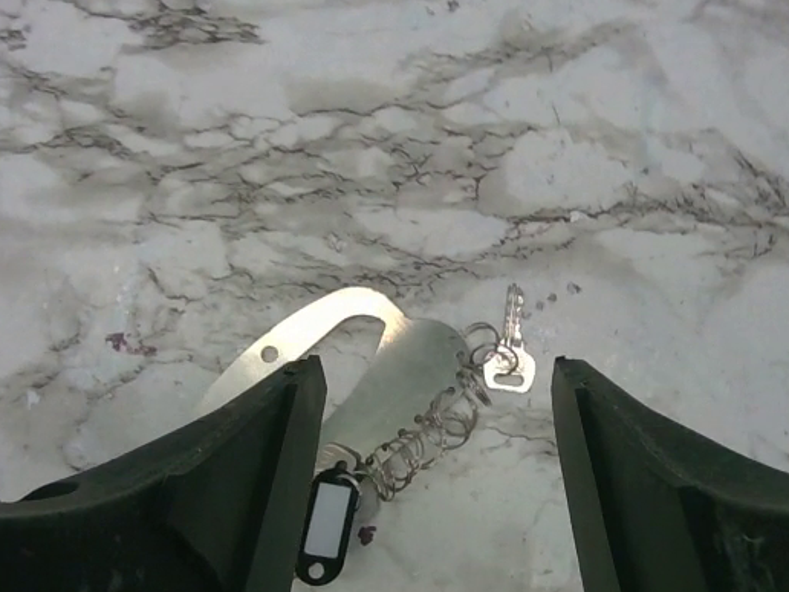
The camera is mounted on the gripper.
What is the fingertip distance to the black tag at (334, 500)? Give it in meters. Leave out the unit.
0.143
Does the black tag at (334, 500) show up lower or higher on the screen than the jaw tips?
lower
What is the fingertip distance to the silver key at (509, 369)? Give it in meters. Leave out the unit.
0.150
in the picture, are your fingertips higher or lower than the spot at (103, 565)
higher
